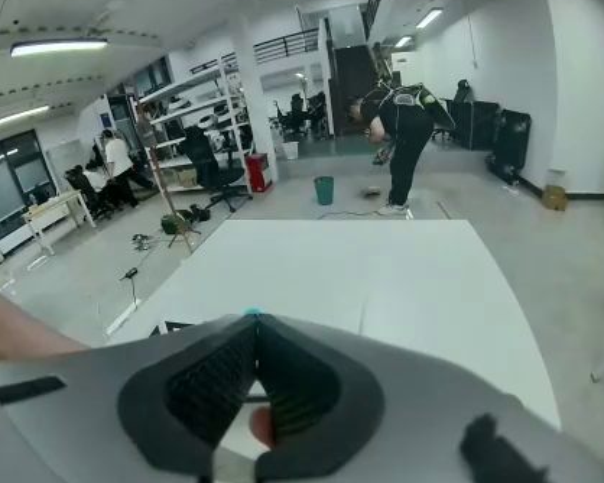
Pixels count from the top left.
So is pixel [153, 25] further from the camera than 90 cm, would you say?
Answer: yes
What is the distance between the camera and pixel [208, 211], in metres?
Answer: 2.85
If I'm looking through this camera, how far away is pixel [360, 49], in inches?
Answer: 159
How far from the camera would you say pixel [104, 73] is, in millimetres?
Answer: 2532
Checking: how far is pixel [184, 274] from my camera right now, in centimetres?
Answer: 54
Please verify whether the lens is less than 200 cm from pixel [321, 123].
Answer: no
